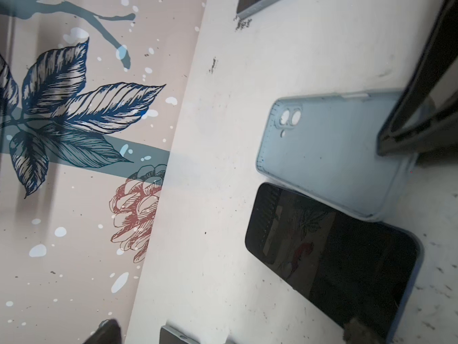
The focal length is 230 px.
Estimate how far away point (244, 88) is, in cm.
32.2
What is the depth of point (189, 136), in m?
0.477
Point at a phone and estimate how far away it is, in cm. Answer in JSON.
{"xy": [330, 260], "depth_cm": 16.8}
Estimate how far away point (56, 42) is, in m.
0.445
